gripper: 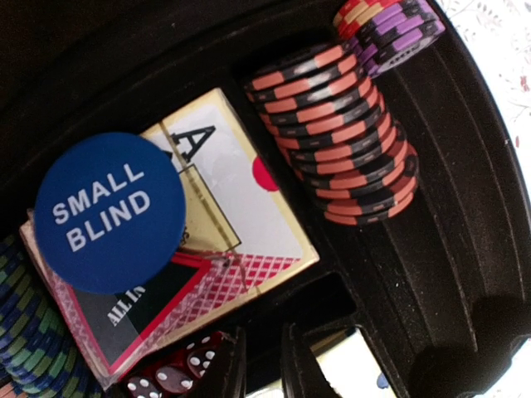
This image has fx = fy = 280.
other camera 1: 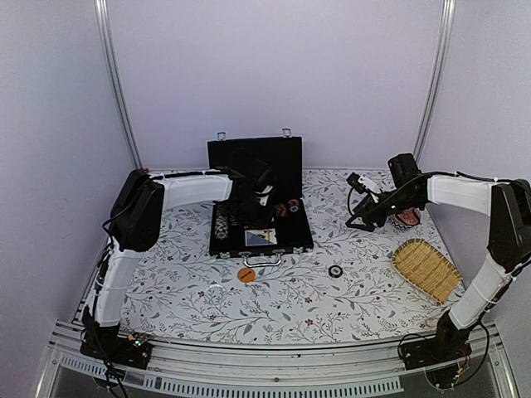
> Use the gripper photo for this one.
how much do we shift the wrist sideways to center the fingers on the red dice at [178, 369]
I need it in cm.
3.2 centimetres to the left
